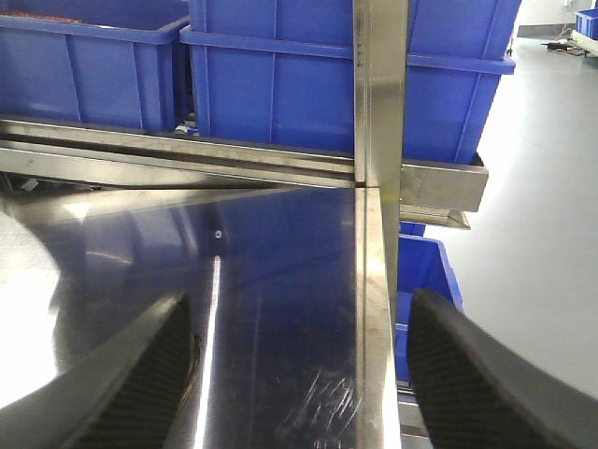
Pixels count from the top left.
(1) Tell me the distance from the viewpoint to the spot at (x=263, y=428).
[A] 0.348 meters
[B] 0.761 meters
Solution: [A]
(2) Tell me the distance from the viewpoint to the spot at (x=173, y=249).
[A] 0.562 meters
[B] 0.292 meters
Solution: [A]
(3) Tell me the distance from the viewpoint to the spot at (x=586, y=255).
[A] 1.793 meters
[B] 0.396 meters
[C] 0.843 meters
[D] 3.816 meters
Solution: [A]
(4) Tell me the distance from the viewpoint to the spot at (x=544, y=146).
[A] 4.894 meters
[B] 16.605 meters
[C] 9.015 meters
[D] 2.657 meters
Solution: [D]
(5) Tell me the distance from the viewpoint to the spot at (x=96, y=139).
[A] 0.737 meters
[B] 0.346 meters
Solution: [A]
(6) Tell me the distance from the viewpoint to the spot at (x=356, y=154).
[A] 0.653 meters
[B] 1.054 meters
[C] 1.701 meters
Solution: [A]
